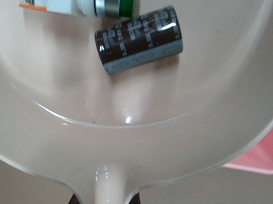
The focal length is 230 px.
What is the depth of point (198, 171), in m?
0.14
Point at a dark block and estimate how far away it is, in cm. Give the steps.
Position in the image: (139, 39)
Endpoints: (98, 53), (179, 28)
Apparent size = √((179 - 98)² + (53 - 28)²) = 85 px
Physical size ≈ 5.9 cm
Distance from the camera = focal length × physical size / apparent size = 230 × 5.9 / 85 = 16.0 cm
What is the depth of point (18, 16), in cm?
16.3
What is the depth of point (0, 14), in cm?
16.0
